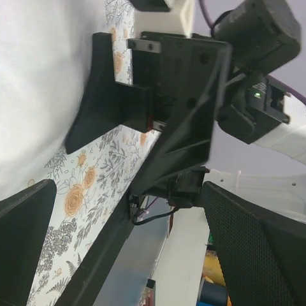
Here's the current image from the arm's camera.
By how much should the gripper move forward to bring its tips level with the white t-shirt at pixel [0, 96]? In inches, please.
2.3

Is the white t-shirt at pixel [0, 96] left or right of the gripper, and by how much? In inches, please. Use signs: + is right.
-3.4

